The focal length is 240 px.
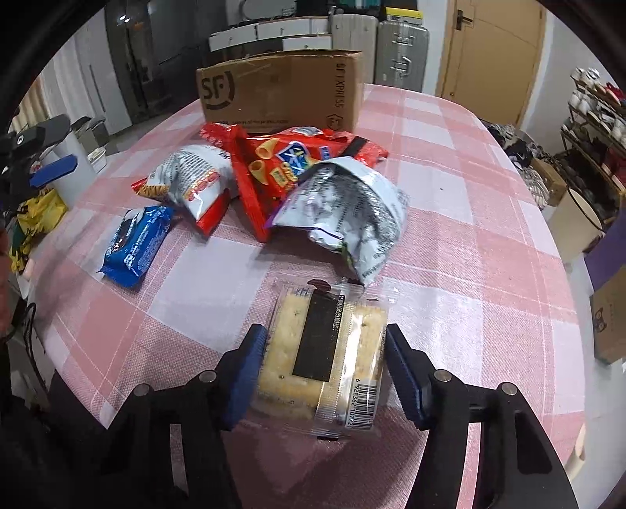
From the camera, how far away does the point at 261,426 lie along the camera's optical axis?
0.10 m

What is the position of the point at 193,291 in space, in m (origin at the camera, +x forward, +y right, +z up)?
(0.149, -0.090, -0.015)

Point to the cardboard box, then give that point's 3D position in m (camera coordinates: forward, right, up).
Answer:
(282, 92), at (0.215, -0.047, 0.201)

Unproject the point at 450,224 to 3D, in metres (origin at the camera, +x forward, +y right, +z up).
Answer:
(0.181, 0.107, 0.039)

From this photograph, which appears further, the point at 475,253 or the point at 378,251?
the point at 475,253

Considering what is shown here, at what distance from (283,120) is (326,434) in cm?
30.4

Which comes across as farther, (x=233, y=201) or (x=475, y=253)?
(x=233, y=201)

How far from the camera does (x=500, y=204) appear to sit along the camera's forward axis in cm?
20.0

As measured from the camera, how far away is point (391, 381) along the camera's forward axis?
0.382ft

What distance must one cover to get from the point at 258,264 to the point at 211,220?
2.17 inches

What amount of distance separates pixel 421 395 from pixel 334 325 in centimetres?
5.6

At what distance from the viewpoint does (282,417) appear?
0.09 meters

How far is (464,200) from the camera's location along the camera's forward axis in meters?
0.20

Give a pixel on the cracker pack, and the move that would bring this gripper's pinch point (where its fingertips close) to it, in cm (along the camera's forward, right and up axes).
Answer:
[321,349], offset (-2.3, -0.2, 0.0)

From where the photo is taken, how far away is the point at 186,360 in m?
0.12

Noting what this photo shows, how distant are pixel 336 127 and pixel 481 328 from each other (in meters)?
0.25

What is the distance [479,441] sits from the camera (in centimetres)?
9.2

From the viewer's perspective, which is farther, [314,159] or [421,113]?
[421,113]

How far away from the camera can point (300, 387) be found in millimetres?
97
